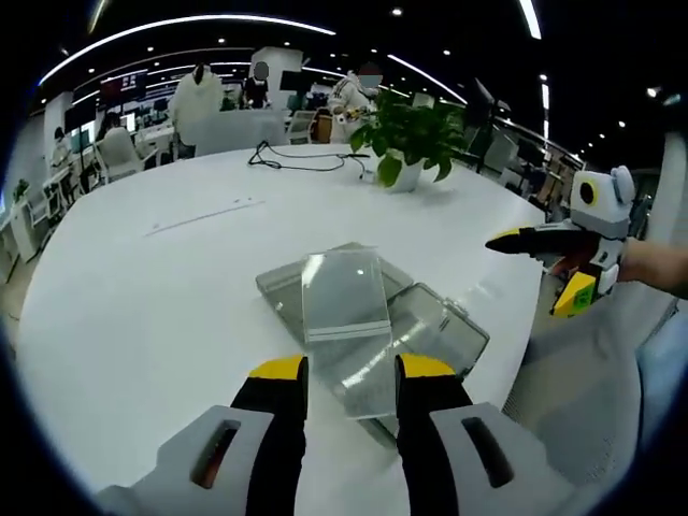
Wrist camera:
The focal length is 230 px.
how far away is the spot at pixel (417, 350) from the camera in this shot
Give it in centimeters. 24.0
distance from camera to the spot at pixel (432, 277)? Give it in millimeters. 358
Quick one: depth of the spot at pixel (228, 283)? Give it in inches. 10.8
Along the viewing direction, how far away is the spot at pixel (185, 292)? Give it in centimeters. 24.3
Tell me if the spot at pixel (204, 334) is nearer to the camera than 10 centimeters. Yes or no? No.
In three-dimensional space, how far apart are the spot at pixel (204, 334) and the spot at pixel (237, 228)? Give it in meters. 0.226
